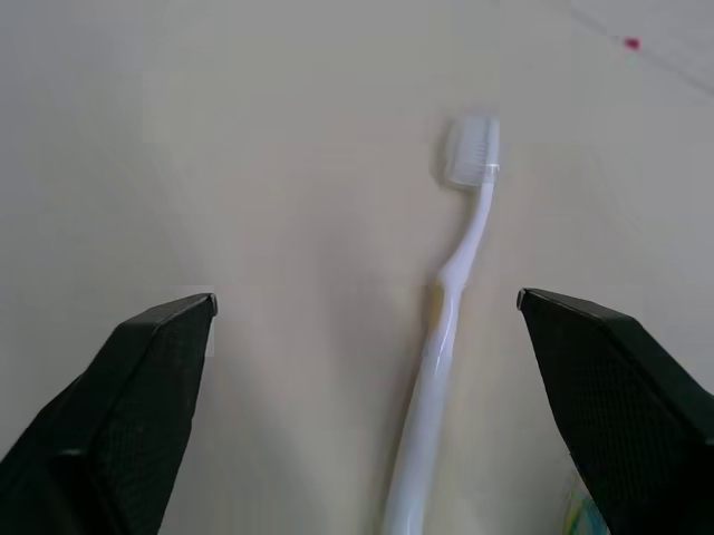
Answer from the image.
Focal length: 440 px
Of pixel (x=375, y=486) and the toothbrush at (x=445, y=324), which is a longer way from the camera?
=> toothbrush at (x=445, y=324)
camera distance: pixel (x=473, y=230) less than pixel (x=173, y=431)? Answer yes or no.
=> No.
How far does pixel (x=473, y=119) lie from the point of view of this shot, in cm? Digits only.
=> 18.6
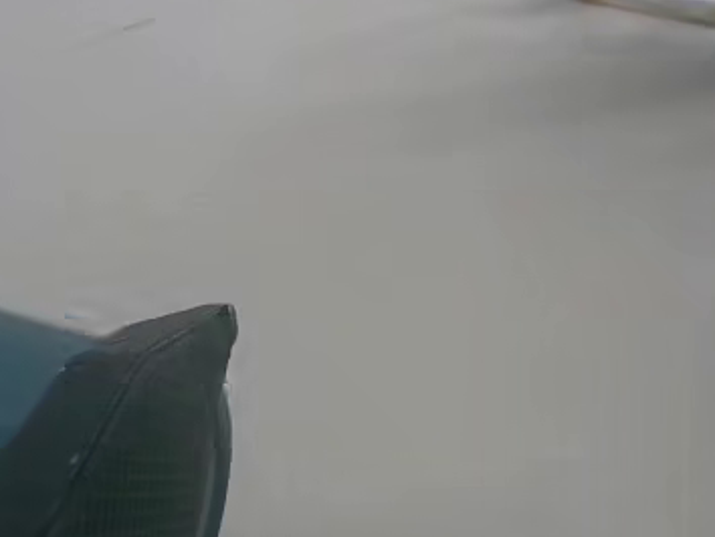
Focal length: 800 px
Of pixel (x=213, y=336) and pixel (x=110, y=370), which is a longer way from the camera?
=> pixel (x=213, y=336)
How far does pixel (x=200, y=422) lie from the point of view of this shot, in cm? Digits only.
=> 9.0
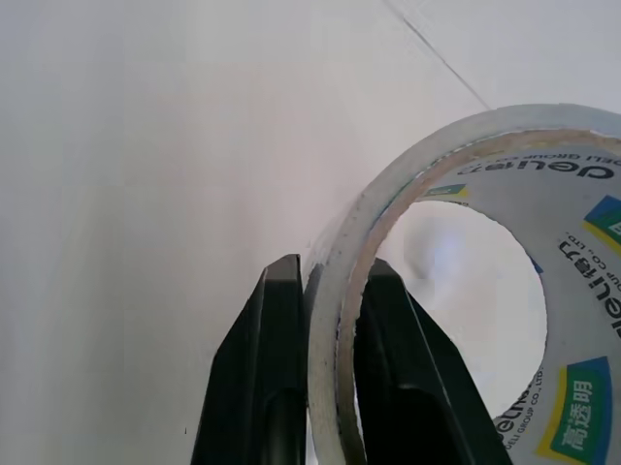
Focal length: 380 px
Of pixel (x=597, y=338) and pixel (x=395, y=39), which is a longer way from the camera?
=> pixel (x=395, y=39)
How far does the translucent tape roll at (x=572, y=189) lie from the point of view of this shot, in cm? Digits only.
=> 8.3
